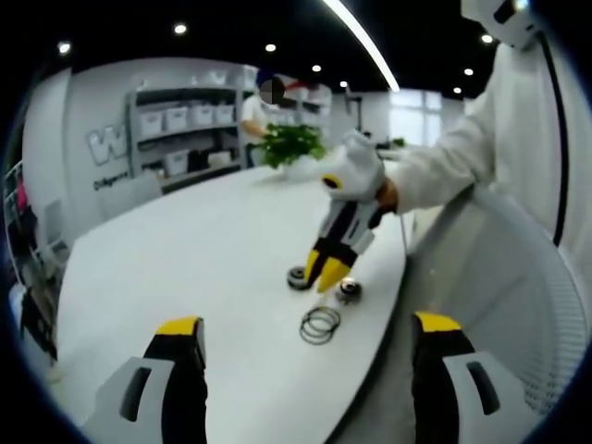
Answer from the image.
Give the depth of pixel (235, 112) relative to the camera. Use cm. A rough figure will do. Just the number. 230
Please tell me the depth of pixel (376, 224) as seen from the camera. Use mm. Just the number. 241
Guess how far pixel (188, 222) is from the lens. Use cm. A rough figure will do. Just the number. 57
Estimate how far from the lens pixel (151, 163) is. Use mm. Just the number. 1934
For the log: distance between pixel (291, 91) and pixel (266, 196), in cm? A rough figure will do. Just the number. 343
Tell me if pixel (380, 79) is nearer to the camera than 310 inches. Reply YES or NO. YES
